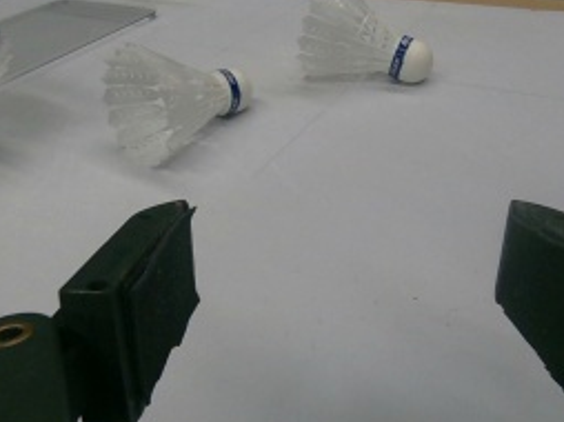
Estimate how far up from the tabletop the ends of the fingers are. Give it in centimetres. I'd estimate 6.0 centimeters.
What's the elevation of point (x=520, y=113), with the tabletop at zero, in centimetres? Its height is 0.0 centimeters.
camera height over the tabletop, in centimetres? It's 13.9 centimeters up.
